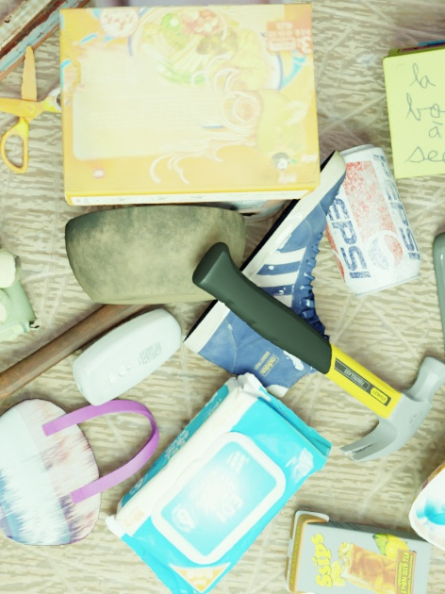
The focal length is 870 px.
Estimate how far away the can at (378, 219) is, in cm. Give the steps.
Opposite edges: (340, 151), (386, 288)
True span: about 14.1 cm
Span in the image = sqrt((386 - 340)^2 + (288 - 151)^2) = 145 px
Distance = focal length * true span / span in the image = 870 * 14.1 / 145 = 84.6 cm
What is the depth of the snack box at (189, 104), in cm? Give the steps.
Opposite edges: (61, 104), (316, 104)
True span: about 20.2 cm
Span in the image = 316 - 61 = 255 px
Distance = focal length * true span / span in the image = 870 * 20.2 / 255 = 68.9 cm
